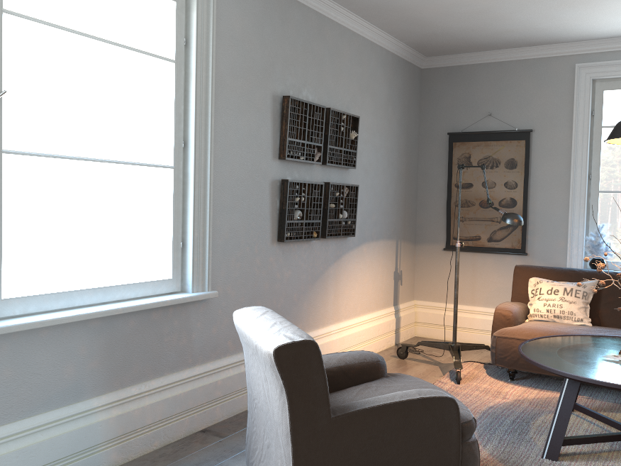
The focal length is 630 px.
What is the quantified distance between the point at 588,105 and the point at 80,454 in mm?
4766

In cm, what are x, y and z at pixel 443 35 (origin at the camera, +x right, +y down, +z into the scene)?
(113, -167, 532)

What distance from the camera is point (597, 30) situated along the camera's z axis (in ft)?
16.5

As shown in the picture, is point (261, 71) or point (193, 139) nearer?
point (193, 139)

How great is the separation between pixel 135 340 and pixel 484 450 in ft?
6.22

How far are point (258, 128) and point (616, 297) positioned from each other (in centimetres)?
300

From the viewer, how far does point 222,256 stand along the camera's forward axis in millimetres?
3698

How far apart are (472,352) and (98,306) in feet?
12.0

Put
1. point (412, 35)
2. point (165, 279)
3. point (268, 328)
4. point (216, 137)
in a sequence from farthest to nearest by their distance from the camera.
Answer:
point (412, 35), point (216, 137), point (165, 279), point (268, 328)

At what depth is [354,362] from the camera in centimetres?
302

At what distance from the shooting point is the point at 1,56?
8.28 feet

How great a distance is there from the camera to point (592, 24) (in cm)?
487

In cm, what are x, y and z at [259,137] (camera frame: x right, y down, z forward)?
(-32, -60, 395)

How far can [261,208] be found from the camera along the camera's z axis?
4008 millimetres

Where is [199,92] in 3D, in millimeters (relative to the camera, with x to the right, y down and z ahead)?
(-605, -766, 3442)

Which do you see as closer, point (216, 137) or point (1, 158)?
point (1, 158)

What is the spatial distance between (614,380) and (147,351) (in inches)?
89.9

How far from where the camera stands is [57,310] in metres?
2.82

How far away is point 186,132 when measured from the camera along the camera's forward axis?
345 centimetres

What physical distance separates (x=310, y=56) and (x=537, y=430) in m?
2.84

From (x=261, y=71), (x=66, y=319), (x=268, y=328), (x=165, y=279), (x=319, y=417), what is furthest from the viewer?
(x=261, y=71)

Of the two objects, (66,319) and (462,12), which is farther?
(462,12)

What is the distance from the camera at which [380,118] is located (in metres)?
5.44
